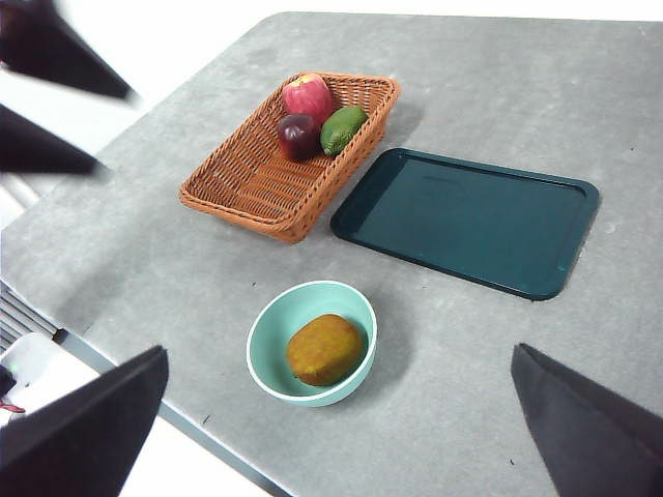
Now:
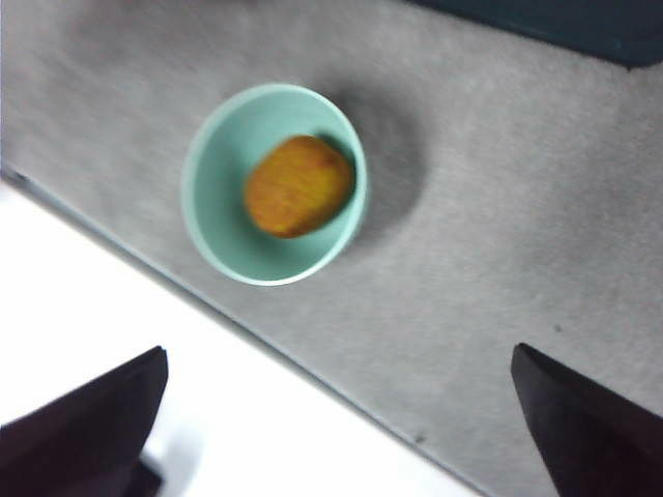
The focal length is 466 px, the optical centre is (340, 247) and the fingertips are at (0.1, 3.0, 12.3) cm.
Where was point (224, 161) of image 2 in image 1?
[271, 330]
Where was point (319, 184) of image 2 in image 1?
[343, 341]
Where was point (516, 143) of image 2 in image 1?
[470, 337]
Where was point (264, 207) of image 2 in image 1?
[302, 353]
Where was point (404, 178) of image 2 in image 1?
[397, 355]
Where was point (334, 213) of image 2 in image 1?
[348, 369]
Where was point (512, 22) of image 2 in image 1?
[462, 272]
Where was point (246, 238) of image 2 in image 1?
[278, 382]
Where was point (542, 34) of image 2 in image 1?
[479, 279]
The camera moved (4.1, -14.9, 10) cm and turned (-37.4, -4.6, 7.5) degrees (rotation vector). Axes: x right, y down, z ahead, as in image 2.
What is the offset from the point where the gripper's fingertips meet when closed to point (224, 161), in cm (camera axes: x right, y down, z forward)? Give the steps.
Same point in image 1: (271, 330)
Lens distortion: small
With the camera's turn undone = (271, 330) rotated by (37.4, 4.6, -7.5) degrees = (296, 15)
Disparity in y = 15 - 161 = -146 px
Pixels from centre = 15 - 247 = -232 px
Depth = (focal length · move down - pixels from centre · move ahead) / disparity = (466 · (-14.9) - (-232) · 10) / (-146) = (-6943.4 - (-2320)) / (-146) = -4623.4 / (-146) = 31.7 cm
Right of the camera = (x - centre x) · depth / focal length = (224 - 340) · 31.7 / 466 = -7.9 cm
Down from the camera = (y - centre y) · depth / focal length = (161 - 247) · 31.7 / 466 = -5.9 cm
Offset = (right, down, depth) - fingertips = (-7.9, -5.9, 31.7) - (0.1, 3.0, 12.3) = (-8.0, -8.9, 19.4) cm
Between the fingers? no
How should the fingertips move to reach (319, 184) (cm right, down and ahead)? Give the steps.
Same point in image 1: (343, 341)
Lens distortion: small
With the camera's turn undone = (343, 341) rotated by (37.4, 4.6, -7.5) degrees = (375, 16)
Disparity in y = 16 - 184 = -168 px
Pixels from centre = 16 - 247 = -231 px
Depth = (focal length · move down - pixels from centre · move ahead) / disparity = (466 · (-14.9) - (-231) · 10) / (-168) = (-6943.4 - (-2310)) / (-168) = -4633.4 / (-168) = 27.6 cm
Right of the camera = (x - centre x) · depth / focal length = (319 - 340) · 27.6 / 466 = -1.2 cm
Down from the camera = (y - centre y) · depth / focal length = (184 - 247) · 27.6 / 466 = -3.7 cm
Offset = (right, down, depth) - fingertips = (-1.2, -3.7, 27.6) - (0.1, 3.0, 12.3) = (-1.3, -6.7, 15.3) cm
Between the fingers? no
